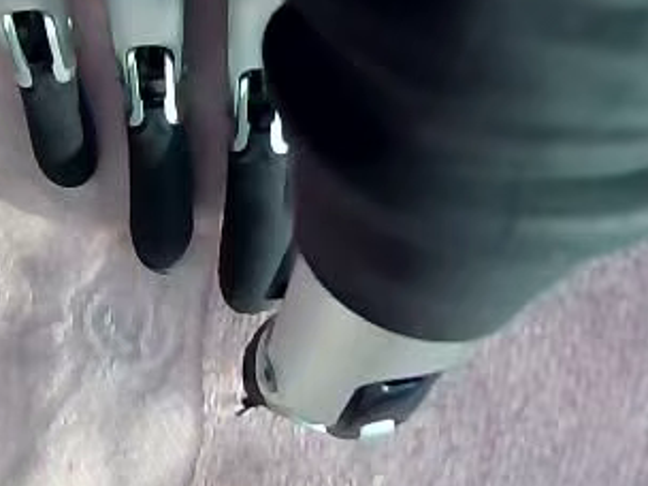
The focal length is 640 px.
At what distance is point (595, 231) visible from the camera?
0.207ft

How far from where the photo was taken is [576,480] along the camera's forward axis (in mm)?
153

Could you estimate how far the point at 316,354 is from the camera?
0.085m

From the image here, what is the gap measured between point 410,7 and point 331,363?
47mm

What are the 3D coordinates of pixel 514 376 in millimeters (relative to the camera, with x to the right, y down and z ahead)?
(41, 28, 149)

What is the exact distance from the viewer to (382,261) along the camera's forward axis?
70 mm

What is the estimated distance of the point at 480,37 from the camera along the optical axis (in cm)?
5.0

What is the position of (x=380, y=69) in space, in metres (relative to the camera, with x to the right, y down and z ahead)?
(0.005, -0.015, 0.057)

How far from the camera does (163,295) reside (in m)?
0.156

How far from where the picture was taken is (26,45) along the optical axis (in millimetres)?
116

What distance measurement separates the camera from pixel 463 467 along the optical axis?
0.504 ft

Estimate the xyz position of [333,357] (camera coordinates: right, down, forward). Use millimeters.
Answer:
(1, 14, 83)

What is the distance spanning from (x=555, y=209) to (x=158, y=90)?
89mm

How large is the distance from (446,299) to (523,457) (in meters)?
0.097

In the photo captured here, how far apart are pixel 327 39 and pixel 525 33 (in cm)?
1.8

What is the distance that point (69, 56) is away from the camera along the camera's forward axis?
123 mm

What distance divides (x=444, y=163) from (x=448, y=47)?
0.035 ft

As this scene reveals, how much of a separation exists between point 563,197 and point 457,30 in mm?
19
